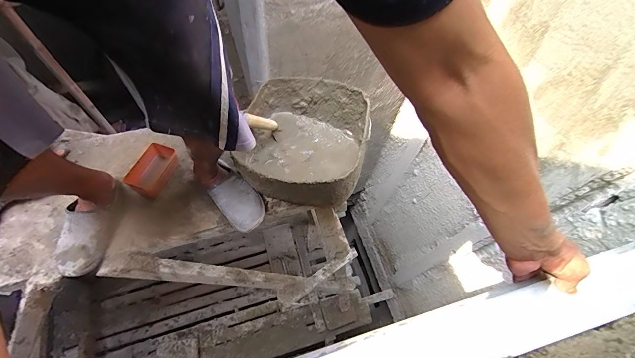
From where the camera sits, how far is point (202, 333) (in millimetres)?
1870

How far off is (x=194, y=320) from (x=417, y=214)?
4.959ft

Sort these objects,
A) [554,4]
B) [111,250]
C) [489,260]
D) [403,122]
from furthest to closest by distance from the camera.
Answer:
[403,122] → [489,260] → [554,4] → [111,250]

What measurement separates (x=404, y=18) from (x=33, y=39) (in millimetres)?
2032

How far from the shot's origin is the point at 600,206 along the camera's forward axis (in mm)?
824

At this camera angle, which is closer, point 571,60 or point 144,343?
point 571,60

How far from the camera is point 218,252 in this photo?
207.7cm

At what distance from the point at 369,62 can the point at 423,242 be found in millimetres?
1033

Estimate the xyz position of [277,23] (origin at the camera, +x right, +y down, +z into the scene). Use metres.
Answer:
(-0.130, -0.505, 0.985)

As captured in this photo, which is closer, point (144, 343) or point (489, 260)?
point (489, 260)

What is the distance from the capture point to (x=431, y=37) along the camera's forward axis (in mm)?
220

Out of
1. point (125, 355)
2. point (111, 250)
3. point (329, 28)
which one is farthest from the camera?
point (125, 355)

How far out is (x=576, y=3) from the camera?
768mm

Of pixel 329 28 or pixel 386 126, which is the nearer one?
pixel 329 28

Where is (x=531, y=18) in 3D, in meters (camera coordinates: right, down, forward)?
(0.595, -0.445, 0.841)

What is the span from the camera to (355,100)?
826 millimetres

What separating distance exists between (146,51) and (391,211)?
1829 mm

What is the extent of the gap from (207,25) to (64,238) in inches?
25.64

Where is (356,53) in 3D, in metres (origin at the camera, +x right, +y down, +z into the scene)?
(0.155, -0.494, 1.191)

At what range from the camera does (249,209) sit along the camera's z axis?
770mm

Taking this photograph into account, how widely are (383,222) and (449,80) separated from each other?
201.3 centimetres

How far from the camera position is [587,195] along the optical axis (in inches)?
33.47

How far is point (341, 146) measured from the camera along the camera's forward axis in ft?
2.971
